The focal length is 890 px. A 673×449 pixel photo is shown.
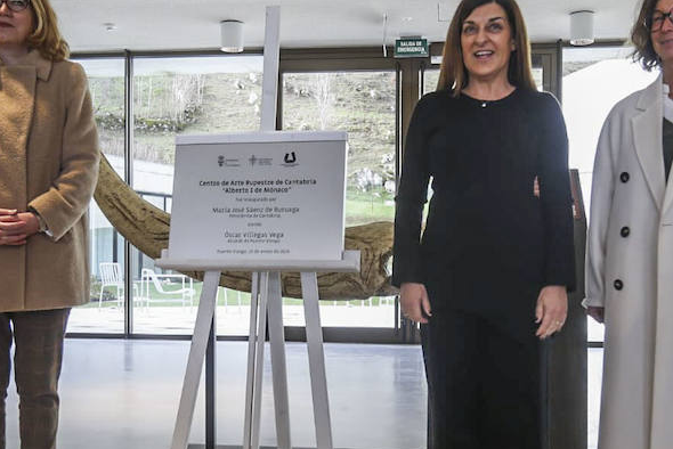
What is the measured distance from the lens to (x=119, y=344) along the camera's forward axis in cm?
865

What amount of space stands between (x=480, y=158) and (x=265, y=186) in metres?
0.58

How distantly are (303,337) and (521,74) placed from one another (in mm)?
6626

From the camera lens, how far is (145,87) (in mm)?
9395

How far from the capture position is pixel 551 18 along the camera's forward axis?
310 inches

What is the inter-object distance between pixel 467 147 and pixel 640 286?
1.74ft

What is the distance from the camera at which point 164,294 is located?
31.2 feet

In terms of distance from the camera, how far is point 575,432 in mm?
3507

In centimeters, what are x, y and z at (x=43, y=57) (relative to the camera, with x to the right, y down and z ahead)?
(-83, -47, 253)

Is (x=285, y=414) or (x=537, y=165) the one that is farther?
(x=285, y=414)

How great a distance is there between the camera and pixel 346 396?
5468 mm

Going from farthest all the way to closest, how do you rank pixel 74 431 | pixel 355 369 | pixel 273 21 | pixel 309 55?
1. pixel 309 55
2. pixel 355 369
3. pixel 74 431
4. pixel 273 21

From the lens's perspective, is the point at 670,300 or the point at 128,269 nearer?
the point at 670,300

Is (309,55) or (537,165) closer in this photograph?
(537,165)

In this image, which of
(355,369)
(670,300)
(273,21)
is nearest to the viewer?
(670,300)

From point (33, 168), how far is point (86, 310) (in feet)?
24.8

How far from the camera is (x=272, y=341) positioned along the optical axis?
7.87ft

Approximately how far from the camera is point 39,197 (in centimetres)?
238

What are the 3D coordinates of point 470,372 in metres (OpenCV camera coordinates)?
(0.33, 0.36, 2.15)

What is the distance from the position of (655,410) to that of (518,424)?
1.03 ft

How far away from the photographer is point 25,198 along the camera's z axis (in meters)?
2.41

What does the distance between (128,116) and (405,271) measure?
25.0 ft

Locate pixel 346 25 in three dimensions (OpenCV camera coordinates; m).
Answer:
(0.09, -1.81, 8.20)
